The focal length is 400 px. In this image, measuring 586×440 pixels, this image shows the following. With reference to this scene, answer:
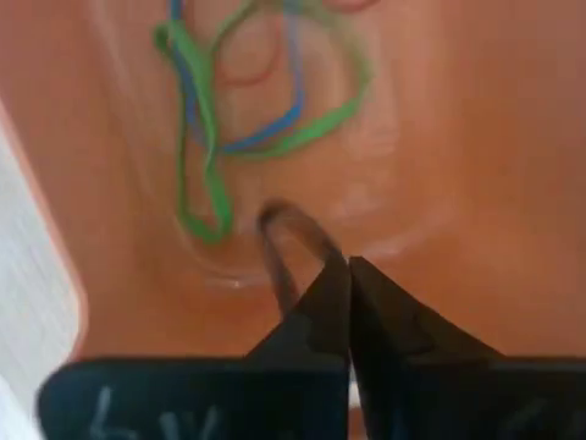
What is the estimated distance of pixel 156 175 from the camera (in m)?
0.148

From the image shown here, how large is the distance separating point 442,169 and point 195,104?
0.305ft

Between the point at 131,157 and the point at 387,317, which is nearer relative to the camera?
the point at 387,317

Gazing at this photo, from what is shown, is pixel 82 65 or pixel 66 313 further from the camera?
pixel 66 313

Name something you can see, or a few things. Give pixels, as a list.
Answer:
- thin dark rubber band (302, 245)

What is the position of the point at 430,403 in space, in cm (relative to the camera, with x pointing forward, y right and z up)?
(4.8, 1.7, -2.2)

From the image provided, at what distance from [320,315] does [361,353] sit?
0.049ft

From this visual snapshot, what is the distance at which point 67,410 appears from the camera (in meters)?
0.036

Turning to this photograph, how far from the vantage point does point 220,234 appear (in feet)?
0.509

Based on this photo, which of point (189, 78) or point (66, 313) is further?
point (66, 313)

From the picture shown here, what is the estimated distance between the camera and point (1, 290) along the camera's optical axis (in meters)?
0.166

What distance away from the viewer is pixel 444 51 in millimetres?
133

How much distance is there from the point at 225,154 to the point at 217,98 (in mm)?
20

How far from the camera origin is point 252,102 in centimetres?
14.0

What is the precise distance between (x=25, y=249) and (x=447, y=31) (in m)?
0.179

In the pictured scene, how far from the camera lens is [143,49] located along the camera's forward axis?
13.6 cm

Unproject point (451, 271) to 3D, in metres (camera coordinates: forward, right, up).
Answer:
(0.156, 0.063, -0.020)

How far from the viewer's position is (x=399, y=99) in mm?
140
